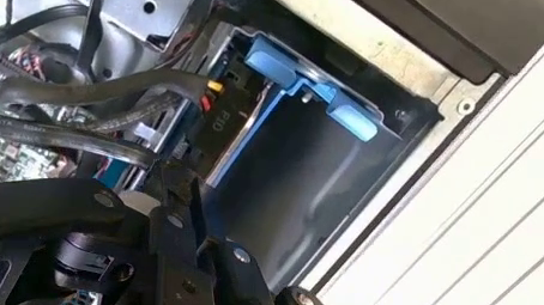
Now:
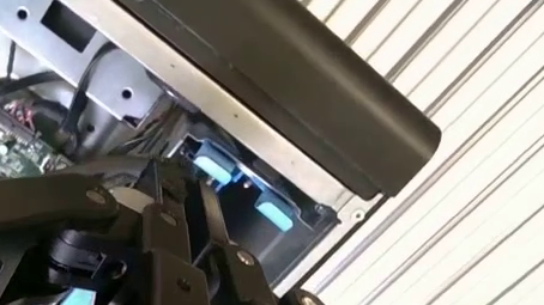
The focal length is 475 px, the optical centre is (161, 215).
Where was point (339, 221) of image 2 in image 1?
[441, 117]
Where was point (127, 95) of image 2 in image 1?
[150, 9]
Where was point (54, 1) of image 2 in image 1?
out of view
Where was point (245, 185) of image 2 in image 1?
[303, 100]
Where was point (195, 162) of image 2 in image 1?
[248, 62]
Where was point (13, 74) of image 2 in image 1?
[14, 19]
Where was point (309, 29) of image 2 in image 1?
out of view
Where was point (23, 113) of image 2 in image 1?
[30, 61]
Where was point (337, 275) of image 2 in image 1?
[399, 213]
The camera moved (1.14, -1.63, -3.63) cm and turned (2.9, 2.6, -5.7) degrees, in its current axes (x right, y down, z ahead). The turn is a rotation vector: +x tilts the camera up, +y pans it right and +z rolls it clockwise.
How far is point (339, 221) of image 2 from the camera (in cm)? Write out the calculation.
Same point in image 1: (441, 117)
Lens distortion: small
With the camera's turn undone = (441, 117) rotated by (-2.9, -2.6, 5.7) degrees = (418, 170)
Shift in x = 418 - 339 = 79 px
Pixels from centre = 418 - 161 = 257 px
Depth = (focal length * move right - pixels from centre * move ahead) / shift = (475 * 1.14 - 257 * (-3.63)) / 79 = (541.5 - (-932.91)) / 79 = 1474.41 / 79 = 18.7 cm
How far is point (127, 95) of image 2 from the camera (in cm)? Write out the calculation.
Same point in image 1: (150, 9)
Lens distortion: small
With the camera's turn undone = (150, 9) rotated by (-2.9, -2.6, 5.7) degrees = (148, 36)
Shift in y = 36 - 95 = -59 px
Pixels from centre = 36 - 215 = -179 px
Depth = (focal length * move down - pixels from centre * move ahead) / shift = (475 * (-1.63) - (-179) * (-3.63)) / (-59) = (-774.25 - 649.77) / (-59) = -1424.02 / (-59) = 24.1 cm
